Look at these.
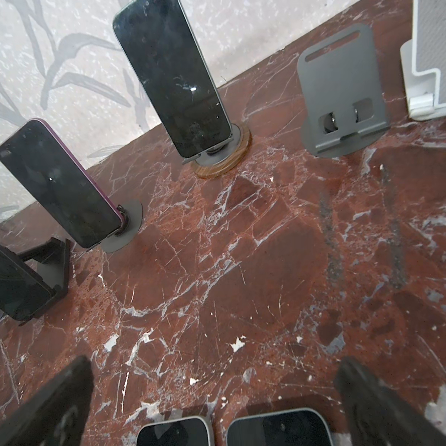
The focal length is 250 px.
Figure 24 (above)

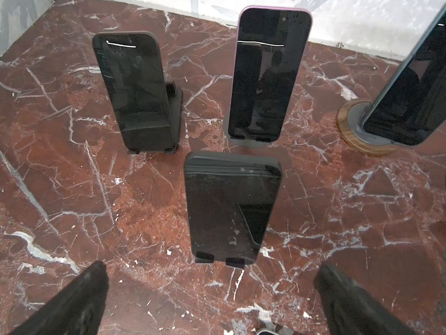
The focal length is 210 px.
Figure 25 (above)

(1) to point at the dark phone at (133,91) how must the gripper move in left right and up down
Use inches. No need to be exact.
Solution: 4 in to the left and 1 in up.
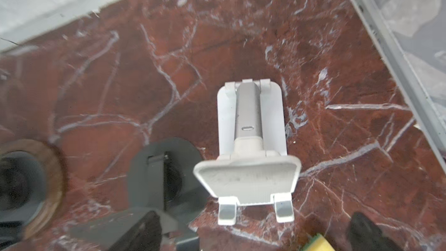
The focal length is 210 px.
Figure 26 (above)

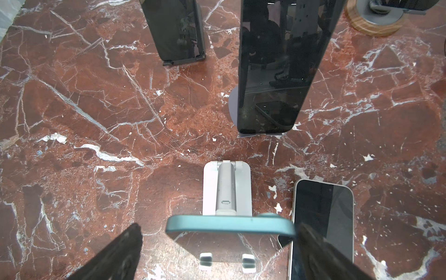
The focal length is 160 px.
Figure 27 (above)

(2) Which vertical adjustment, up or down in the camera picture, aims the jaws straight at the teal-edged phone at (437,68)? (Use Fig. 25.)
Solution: Up, in the image.
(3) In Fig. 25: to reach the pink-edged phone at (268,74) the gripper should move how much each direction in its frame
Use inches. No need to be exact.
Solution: That's 3 in to the right, 2 in up and 7 in forward.
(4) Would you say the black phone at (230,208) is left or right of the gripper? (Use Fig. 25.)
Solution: My answer: right.
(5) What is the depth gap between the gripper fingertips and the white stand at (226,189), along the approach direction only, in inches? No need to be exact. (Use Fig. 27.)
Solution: About 3 in along the axis.
